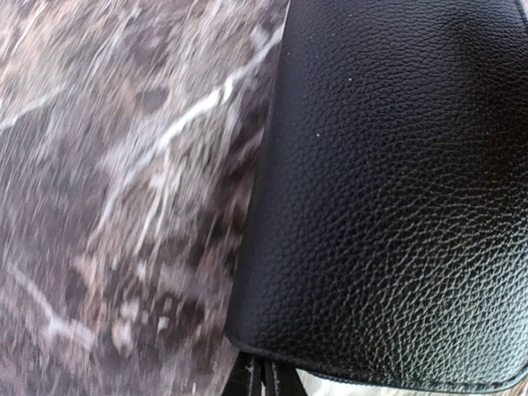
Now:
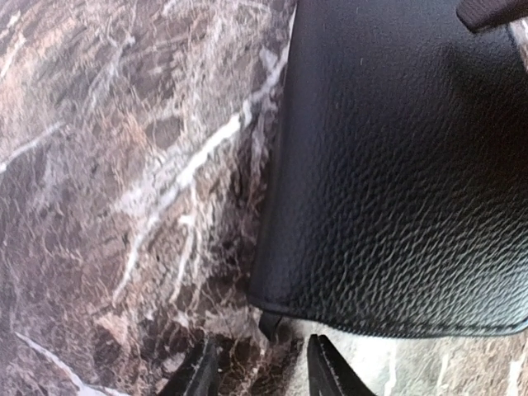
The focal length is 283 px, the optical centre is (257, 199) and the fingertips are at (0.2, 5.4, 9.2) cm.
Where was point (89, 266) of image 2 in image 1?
[72, 214]
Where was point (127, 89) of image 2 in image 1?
[126, 58]
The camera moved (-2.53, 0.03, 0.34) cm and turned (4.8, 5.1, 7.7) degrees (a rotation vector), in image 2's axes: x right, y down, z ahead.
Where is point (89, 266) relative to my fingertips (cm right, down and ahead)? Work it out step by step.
Same point in image 1: (72, 214)
Lens distortion: too large to triangulate
Estimated depth ≈ 10.3 cm
Right of the camera ≈ -7.1 cm
Down from the camera ≈ 2.9 cm
From the fingertips = (right, down, depth) − fingertips = (-7.1, 2.9, 10.3) − (0.2, 5.4, 9.2) = (-7.3, -2.5, 1.1) cm
Would closing now pinch that exact spot? no
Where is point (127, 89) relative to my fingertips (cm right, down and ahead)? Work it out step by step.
Same point in image 1: (126, 58)
Lens distortion: too large to triangulate
Estimated depth ≈ 11.7 cm
Right of the camera ≈ -6.1 cm
Down from the camera ≈ -5.2 cm
From the fingertips = (right, down, depth) − fingertips = (-6.1, -5.2, 11.7) − (0.2, 5.4, 9.2) = (-6.3, -10.6, 2.5) cm
Would closing now pinch that exact spot? no
